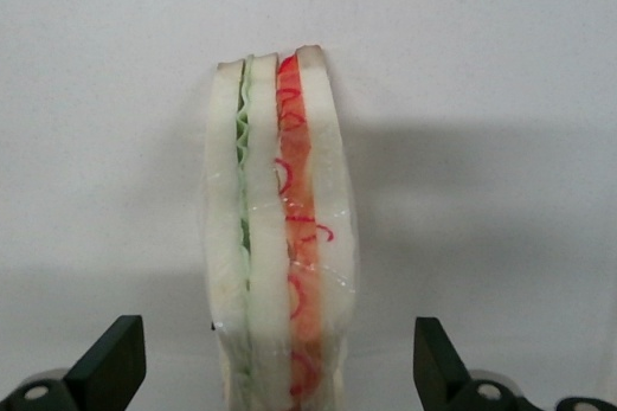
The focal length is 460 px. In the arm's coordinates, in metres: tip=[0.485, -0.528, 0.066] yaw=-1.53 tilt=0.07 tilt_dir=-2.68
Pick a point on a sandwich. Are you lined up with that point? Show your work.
Sandwich: pixel (277, 255)
Where the gripper would land: (282, 323)
Gap right in the picture ≈ -0.001 m
Gap up in the picture ≈ 0.030 m
Picture right, in the arm's axes = (cos(yaw), sin(yaw)) = (cos(-1.53), sin(-1.53)) = (0.041, -0.999)
Picture up, in the arm's axes = (-sin(yaw), cos(yaw)) = (0.999, 0.041)
Move = gap right × picture right + gap up × picture up = -0.001 × (0.041, -0.999) + 0.030 × (0.999, 0.041) = (0.030, 0.002) m
Goal = tip + move = (0.485, -0.528) + (0.030, 0.002) = (0.515, -0.526) m
Length of the move = √(0.030² + 0.002²) = 0.030 m
Lined up (within 0.02 m)? 0.030 ≥ 0.02, so no
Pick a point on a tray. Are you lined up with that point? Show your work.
Tray: pixel (505, 64)
Where the gripper would land: (282, 323)
Gap right in the picture ≈ 0.099 m
Gap up in the picture ≈ 0.089 m
Picture right, in the arm's axes = (cos(yaw), sin(yaw)) = (cos(-1.53), sin(-1.53)) = (0.041, -0.999)
Picture up, in the arm's axes = (-sin(yaw), cos(yaw)) = (0.999, 0.041)
Move = gap right × picture right + gap up × picture up = 0.099 × (0.041, -0.999) + 0.089 × (0.999, 0.041) = (0.093, -0.095) m
Goal = tip + move = (0.485, -0.528) + (0.093, -0.095) = (0.578, -0.623) m
Length of the move = √(0.093² + (-0.095)²) = 0.133 m
Lined up (within 0.02 m)? 0.133 ≥ 0.02, so no
